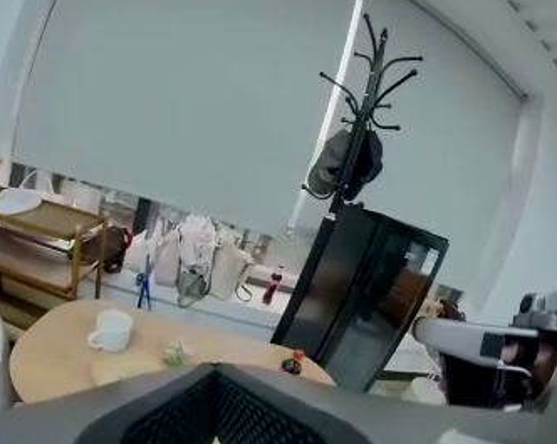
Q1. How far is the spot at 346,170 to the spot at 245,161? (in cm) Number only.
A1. 59.2

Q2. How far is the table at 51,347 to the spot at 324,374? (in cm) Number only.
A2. 90.1

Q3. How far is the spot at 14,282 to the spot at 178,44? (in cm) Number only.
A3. 158.0

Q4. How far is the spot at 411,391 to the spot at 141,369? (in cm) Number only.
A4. 162.6

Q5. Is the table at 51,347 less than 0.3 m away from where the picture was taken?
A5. No.

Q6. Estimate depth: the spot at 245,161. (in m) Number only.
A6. 1.325

